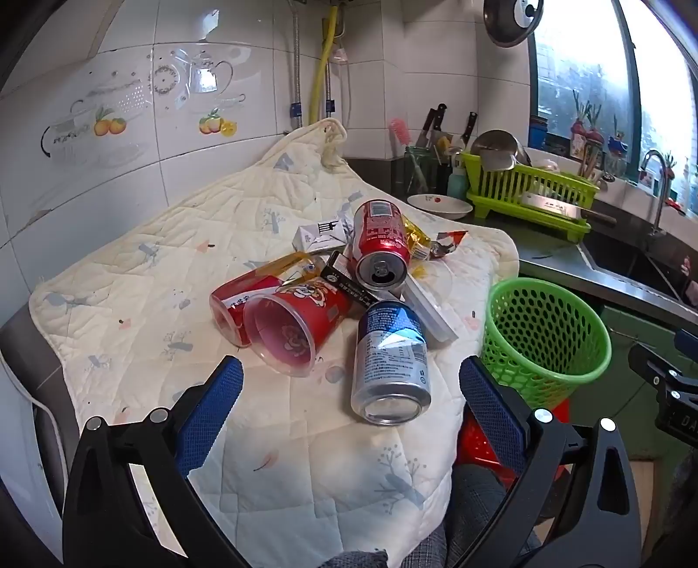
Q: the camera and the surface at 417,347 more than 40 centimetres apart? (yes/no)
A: no
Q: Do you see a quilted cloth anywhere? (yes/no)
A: yes
